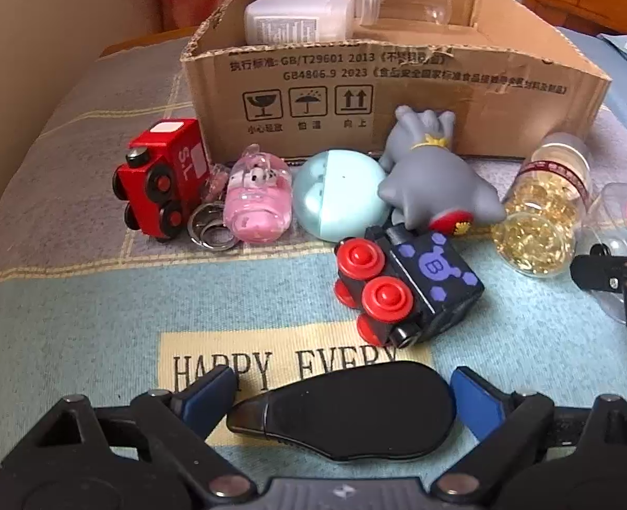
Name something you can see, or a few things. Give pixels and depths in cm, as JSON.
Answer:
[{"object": "grey figurine", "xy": [432, 173], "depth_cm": 16.8}, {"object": "cardboard box", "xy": [505, 100], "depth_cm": 19.2}, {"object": "white bottle", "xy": [296, 19], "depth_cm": 26.5}, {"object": "pink keychain charm", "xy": [257, 199], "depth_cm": 18.2}, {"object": "pale blue round case", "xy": [338, 194], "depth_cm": 18.6}, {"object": "black toy train", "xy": [411, 283], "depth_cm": 15.0}]

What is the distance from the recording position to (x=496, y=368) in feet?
0.50

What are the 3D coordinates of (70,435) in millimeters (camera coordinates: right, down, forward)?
(-61, 43, 75)

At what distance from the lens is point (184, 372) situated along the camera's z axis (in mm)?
158

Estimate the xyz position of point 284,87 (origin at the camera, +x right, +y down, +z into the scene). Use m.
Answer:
(-0.016, -0.086, 0.188)

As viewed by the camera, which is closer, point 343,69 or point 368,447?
point 368,447

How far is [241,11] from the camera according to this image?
10.85 inches

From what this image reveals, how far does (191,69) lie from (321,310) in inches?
5.34

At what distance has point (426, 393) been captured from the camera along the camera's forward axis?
0.14 meters

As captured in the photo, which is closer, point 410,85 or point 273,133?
point 410,85

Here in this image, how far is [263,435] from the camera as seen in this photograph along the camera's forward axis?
0.13 m

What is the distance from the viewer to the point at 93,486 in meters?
0.05

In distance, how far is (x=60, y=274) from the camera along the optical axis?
0.19 m

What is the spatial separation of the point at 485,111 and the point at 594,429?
0.19 meters

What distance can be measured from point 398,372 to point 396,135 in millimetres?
122

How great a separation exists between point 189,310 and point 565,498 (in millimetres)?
165

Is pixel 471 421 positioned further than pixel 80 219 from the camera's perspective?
No

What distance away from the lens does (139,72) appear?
320 millimetres
